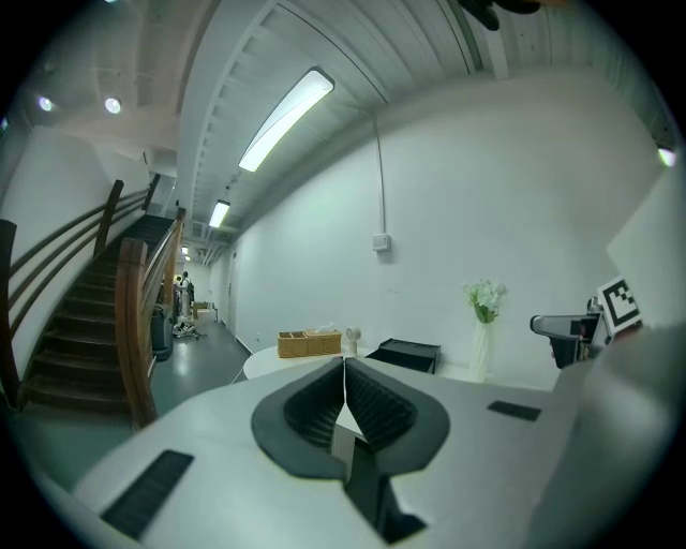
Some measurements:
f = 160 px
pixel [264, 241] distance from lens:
220.0 cm
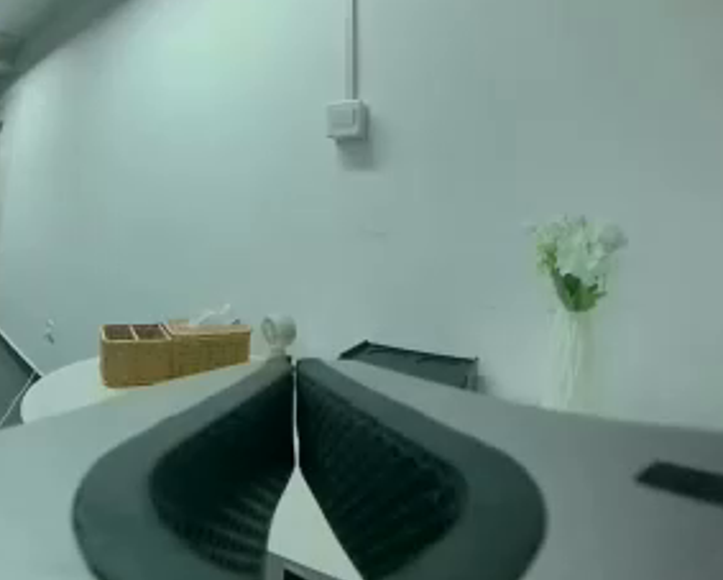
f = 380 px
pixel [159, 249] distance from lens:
126.5 cm
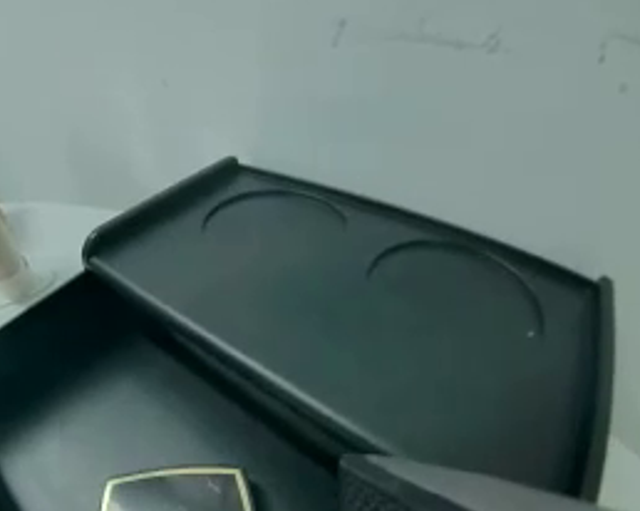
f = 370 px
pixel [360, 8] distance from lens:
20.0 cm
